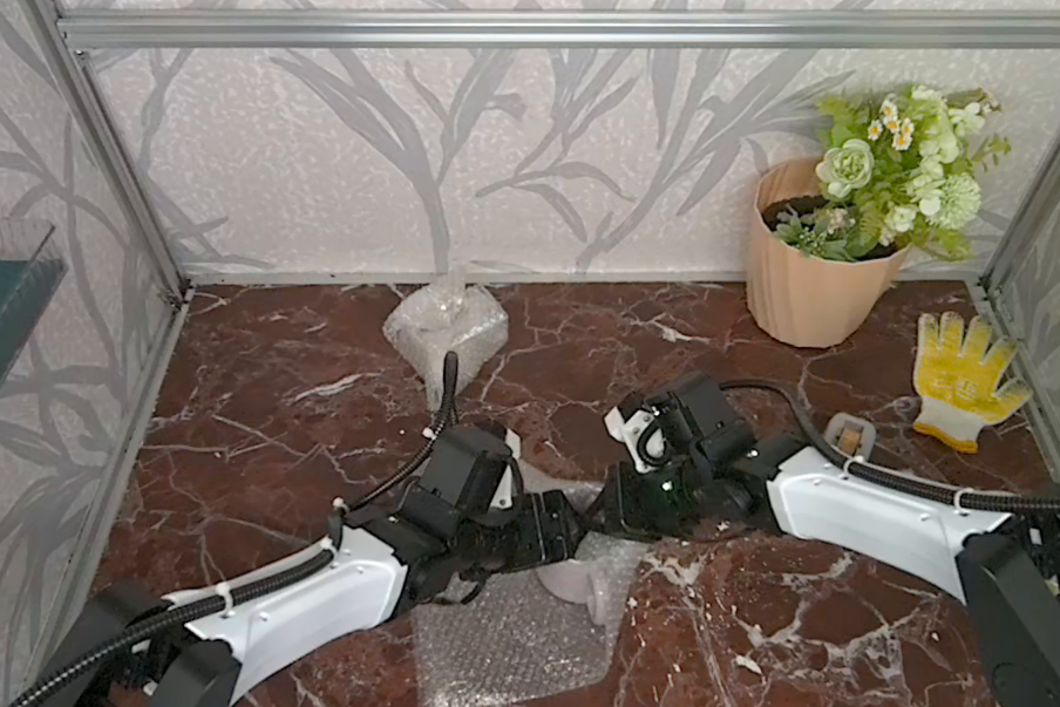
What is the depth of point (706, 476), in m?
0.715
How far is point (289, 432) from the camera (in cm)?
107.1
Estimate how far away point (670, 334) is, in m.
1.171
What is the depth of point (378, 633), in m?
0.908
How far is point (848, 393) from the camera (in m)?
1.111
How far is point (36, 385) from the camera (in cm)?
96.3
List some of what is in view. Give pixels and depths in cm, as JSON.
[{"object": "terracotta flower pot", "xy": [785, 279], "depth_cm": 105.1}, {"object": "yellow work glove", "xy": [957, 380], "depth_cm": 111.5}]
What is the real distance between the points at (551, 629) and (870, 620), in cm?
34.0
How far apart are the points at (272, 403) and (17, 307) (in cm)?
40.3
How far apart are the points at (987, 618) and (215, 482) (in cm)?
83.6
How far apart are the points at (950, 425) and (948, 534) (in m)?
0.597
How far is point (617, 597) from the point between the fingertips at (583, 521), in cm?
8.8
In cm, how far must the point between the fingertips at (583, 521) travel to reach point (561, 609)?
10.2
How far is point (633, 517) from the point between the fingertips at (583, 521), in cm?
10.5
